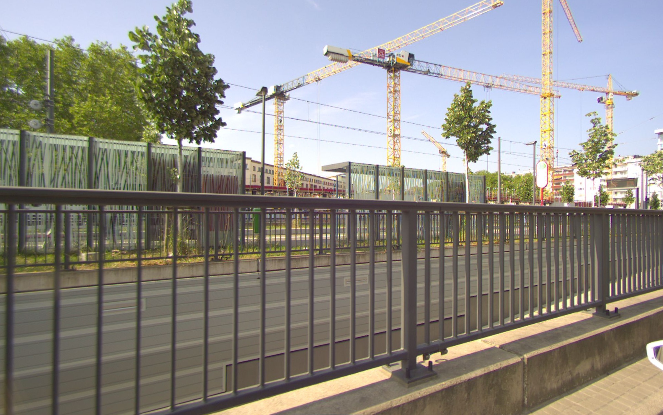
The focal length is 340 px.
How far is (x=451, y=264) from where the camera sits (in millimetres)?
10401

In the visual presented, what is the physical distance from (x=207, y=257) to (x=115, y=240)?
9.84 ft

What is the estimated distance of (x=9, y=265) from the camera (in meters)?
5.69

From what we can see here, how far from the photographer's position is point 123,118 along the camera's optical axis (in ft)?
104

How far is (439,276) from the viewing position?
10.1 m

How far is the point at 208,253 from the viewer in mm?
7095

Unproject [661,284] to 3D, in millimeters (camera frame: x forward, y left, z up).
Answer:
(4487, -4325, -949)

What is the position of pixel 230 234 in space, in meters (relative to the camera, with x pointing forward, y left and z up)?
(9.63, 2.94, -0.68)

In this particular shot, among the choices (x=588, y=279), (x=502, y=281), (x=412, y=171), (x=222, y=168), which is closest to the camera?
(x=588, y=279)

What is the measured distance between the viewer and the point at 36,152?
24.1ft

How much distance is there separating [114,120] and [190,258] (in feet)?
101

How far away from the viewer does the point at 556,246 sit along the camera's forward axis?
294cm

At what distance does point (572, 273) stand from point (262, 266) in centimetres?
570

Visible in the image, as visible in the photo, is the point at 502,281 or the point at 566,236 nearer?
the point at 566,236

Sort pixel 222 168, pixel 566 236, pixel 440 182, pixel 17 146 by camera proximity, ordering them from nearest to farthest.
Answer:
pixel 566 236 < pixel 17 146 < pixel 222 168 < pixel 440 182

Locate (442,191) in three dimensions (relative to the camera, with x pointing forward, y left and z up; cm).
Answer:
(1407, -448, 74)

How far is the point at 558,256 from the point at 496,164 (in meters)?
39.9

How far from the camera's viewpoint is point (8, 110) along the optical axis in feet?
98.3

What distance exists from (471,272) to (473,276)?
21 centimetres

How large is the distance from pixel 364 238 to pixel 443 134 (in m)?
12.1

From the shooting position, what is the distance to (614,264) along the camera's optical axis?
11.3 feet

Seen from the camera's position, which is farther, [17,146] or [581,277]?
[17,146]
